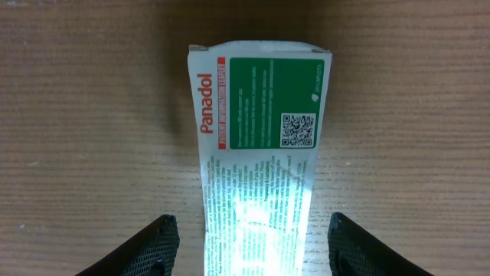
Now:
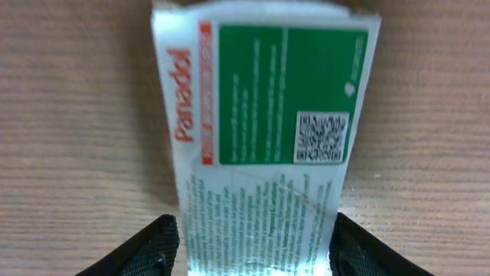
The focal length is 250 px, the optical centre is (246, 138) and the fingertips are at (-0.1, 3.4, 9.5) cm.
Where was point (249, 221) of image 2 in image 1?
[250, 189]
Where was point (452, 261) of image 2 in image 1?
[412, 234]
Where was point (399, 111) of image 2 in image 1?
[360, 113]
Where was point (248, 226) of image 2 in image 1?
[250, 193]
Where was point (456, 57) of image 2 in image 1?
[398, 75]
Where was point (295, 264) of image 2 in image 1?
[284, 223]
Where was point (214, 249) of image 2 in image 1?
[226, 211]
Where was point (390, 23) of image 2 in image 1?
[349, 51]
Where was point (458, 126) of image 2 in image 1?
[404, 124]
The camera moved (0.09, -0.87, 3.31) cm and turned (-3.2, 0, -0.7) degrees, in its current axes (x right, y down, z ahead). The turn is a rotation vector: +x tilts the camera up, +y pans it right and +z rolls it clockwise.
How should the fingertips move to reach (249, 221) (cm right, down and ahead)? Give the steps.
In image 1: (250, 189)
Lens distortion: small
Without the rotation = (250, 189) rotated by (3.2, 0, 0.7) degrees = (249, 175)
Shift in y = 175 - 221 = -46 px
Pixels from centre = 175 - 138 = 37 px
Depth = (focal length * move down - pixels from centre * move ahead) / shift = (250 * (-0.87) - 37 * 3.31) / (-46) = (-217.5 - 122.47) / (-46) = -339.97 / (-46) = 7.4 cm
Right of the camera = (x - centre x) * depth / focal length = (249 - 246) * 7.4 / 250 = 0.1 cm
Down from the camera = (y - centre y) * depth / focal length = (221 - 138) * 7.4 / 250 = 2.5 cm
From the fingertips = (right, down, depth) - fingertips = (0.1, 2.5, 7.4) - (-0.1, 3.4, 9.5) = (0.2, -0.9, -2.1) cm
Between the fingers? maybe
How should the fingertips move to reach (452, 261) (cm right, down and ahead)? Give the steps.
In image 1: (412, 234)
Lens distortion: small
Without the rotation = (412, 234) rotated by (3.2, 0, 0.7) degrees = (408, 220)
Shift in x = 408 - 452 = -44 px
Pixels from centre = 408 - 246 = 162 px
Depth = (focal length * move right - pixels from centre * move ahead) / shift = (250 * 0.09 - 162 * 3.31) / (-44) = (22.5 - 536.22) / (-44) = -513.72 / (-44) = 11.7 cm
Right of the camera ≈ 9.7 cm
Down from the camera ≈ 5.9 cm
From the fingertips = (right, down, depth) - fingertips = (9.7, 5.9, 11.7) - (-0.1, 3.4, 9.5) = (9.8, 2.5, 2.2) cm
Between the fingers? no
